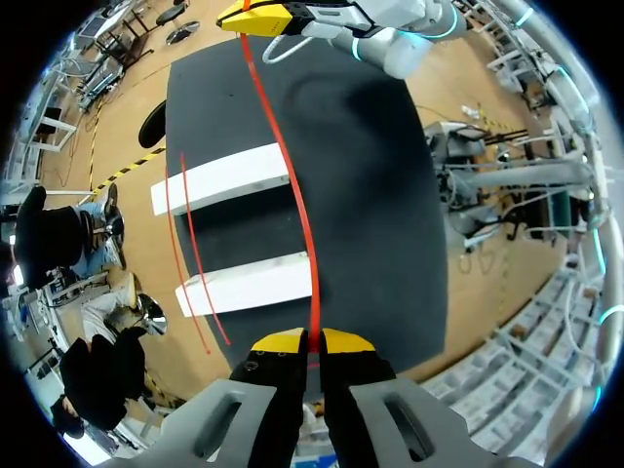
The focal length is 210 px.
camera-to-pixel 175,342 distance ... 122.3 cm
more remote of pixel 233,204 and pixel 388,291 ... pixel 388,291
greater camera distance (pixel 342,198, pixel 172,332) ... pixel 172,332
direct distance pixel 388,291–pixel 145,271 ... 158.6 cm
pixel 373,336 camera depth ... 52.0 cm
